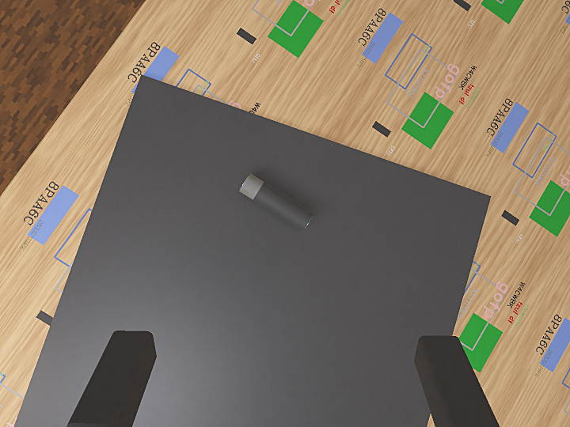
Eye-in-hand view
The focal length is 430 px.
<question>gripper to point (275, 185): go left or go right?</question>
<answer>left</answer>
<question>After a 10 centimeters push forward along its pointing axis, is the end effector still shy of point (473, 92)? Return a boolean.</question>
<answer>true</answer>
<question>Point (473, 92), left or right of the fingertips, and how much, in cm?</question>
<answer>right: 18</answer>
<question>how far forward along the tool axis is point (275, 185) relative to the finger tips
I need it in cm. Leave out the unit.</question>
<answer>28</answer>
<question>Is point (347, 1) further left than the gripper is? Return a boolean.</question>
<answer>false</answer>
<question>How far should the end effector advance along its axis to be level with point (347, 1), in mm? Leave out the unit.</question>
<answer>380</answer>
